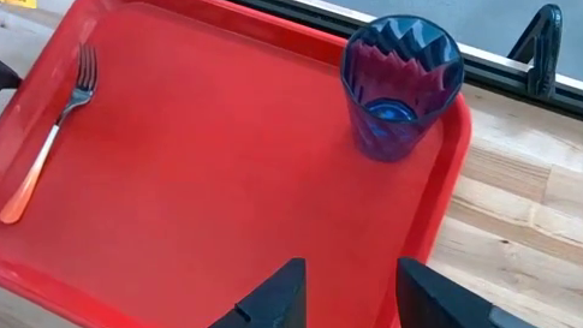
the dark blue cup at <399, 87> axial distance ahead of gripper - 28.0 centimetres
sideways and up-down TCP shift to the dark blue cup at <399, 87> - 6.4 centimetres to the right and 3.3 centimetres up
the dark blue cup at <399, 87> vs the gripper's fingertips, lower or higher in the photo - higher
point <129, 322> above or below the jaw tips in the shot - below
